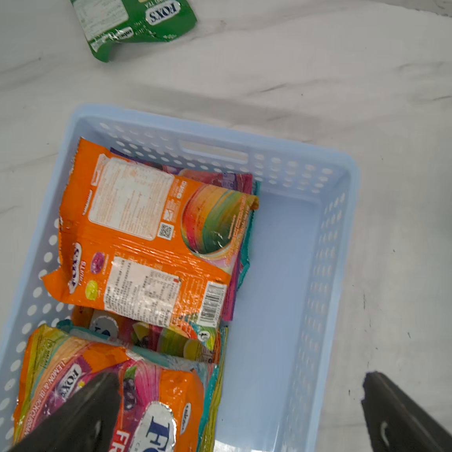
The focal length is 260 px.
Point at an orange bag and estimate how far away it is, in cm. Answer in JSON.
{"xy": [152, 228], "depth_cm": 23.2}
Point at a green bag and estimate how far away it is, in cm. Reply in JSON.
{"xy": [113, 20], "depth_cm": 32.3}
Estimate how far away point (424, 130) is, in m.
0.295
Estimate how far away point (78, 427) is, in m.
0.072
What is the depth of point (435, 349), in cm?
26.4
